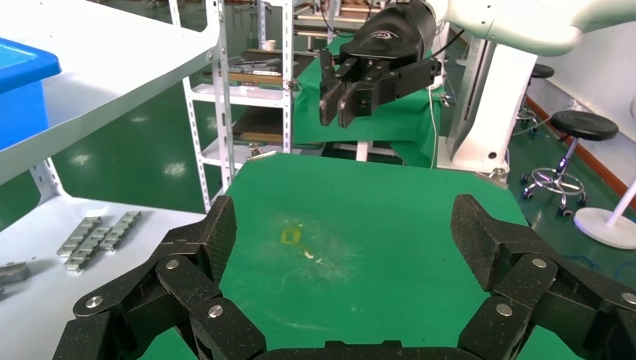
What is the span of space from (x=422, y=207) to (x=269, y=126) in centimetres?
120.6

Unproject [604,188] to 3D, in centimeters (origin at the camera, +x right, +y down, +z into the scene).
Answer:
(195.2, 5.9, 229.5)

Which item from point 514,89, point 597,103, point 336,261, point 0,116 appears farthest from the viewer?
point 597,103

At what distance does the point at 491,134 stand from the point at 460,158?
19.4 centimetres

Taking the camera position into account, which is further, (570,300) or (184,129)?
(184,129)

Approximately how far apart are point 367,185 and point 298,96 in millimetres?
688

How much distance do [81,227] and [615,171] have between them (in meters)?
2.951

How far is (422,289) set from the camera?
1.616 ft

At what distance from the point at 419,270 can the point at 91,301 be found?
1.622ft

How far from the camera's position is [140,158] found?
2.275 meters

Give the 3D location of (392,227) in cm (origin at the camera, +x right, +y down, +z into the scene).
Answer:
(13.3, 8.4, 60.3)

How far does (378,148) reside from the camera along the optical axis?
2.350 m

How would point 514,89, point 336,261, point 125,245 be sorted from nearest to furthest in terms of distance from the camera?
1. point 336,261
2. point 125,245
3. point 514,89

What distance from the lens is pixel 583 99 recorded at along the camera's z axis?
258.1 cm

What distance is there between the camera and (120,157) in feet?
7.463

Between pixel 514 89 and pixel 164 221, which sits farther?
pixel 514 89

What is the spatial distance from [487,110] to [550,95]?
6.313 feet

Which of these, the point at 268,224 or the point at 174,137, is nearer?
the point at 268,224

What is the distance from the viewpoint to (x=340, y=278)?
0.501 meters

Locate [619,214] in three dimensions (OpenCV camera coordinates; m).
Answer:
(1.678, 0.193, 1.879)

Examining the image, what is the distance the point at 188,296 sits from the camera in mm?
92

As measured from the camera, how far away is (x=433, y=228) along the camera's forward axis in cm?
60.7

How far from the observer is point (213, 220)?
0.133m
